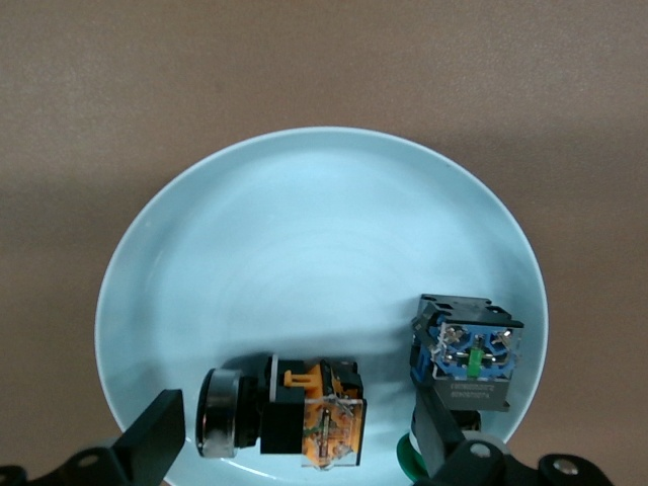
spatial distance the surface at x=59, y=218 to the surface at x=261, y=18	0.12 m.
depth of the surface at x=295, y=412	0.15 m.
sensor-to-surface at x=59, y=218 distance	0.16 m.
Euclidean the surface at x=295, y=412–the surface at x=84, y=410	0.11 m.
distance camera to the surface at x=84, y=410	0.19 m.
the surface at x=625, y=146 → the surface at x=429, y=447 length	0.15 m.
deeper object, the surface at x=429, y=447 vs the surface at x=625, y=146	The surface at x=625, y=146.
